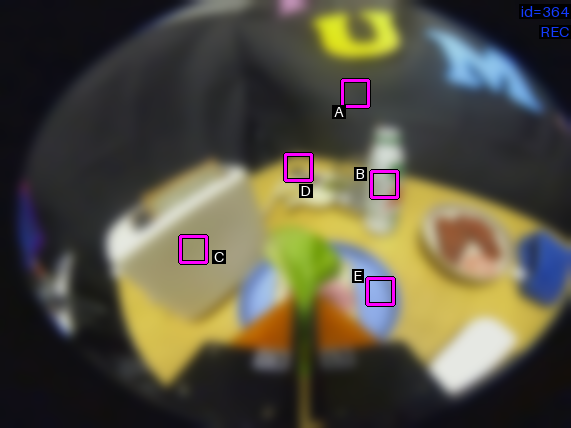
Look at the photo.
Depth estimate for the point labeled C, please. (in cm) 20.4 centimetres.
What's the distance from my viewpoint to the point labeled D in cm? 66.0 centimetres.
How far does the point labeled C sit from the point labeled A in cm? 61.7 centimetres.
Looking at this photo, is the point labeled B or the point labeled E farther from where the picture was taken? The point labeled B.
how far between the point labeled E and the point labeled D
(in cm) 54.8 centimetres.
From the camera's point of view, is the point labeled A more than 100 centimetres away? No.
